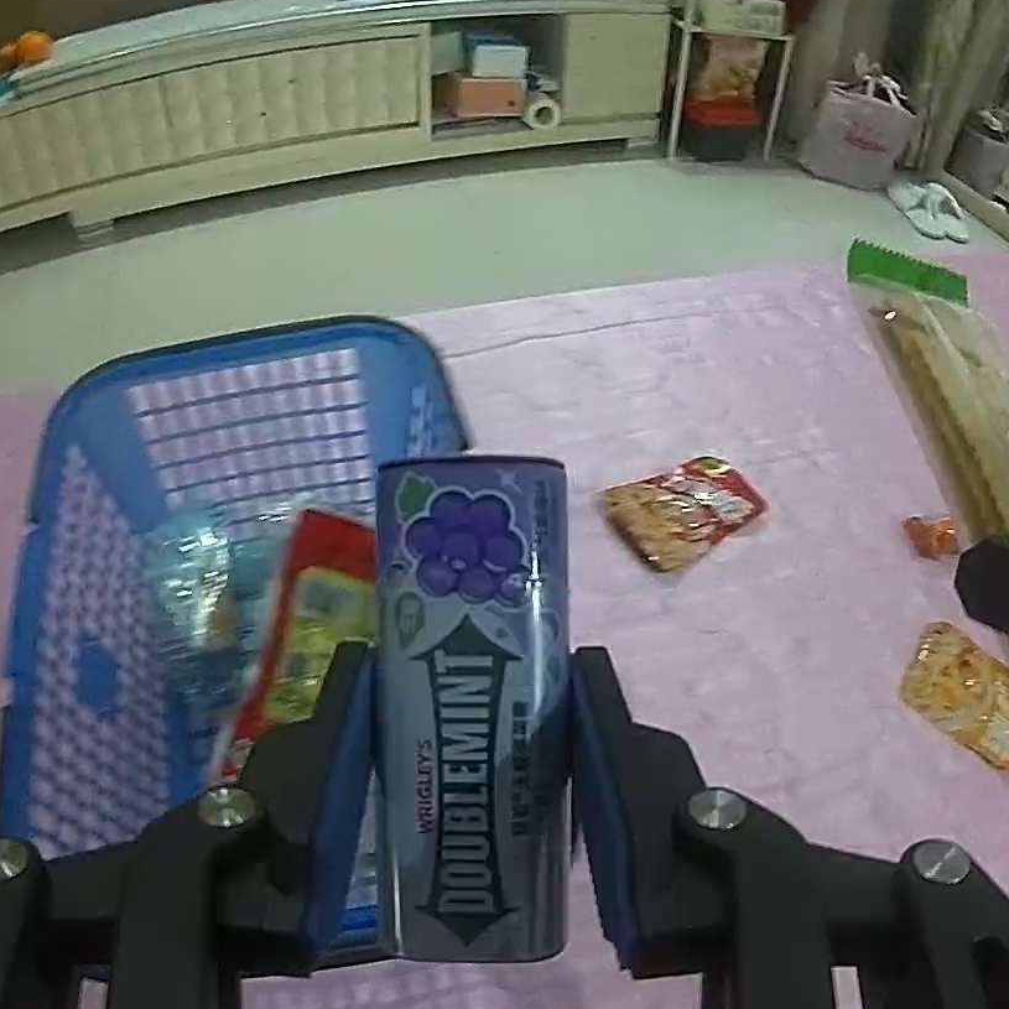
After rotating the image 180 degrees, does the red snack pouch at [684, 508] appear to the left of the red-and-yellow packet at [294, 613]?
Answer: yes
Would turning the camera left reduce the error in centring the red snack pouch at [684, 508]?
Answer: no
